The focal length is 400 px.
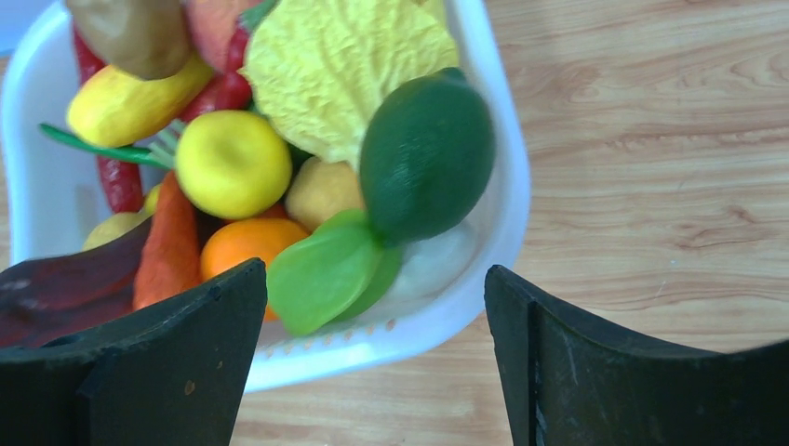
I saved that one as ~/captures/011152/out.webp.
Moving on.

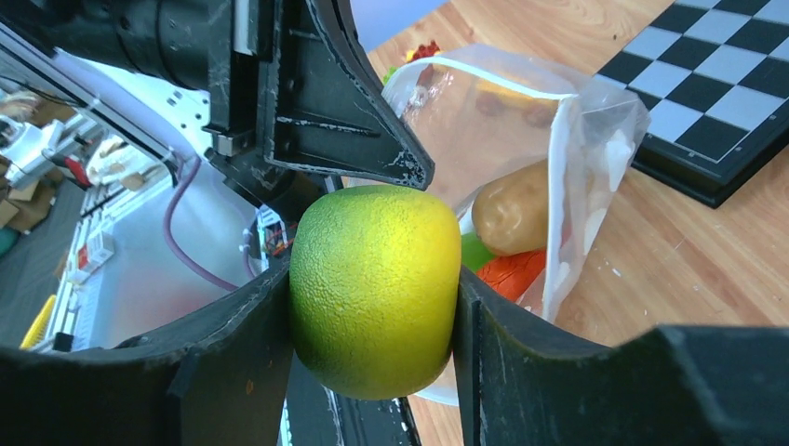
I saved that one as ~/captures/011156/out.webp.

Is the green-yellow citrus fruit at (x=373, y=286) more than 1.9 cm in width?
Yes
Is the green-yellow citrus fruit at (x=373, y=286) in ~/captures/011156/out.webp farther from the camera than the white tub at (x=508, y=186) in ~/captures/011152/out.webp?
No
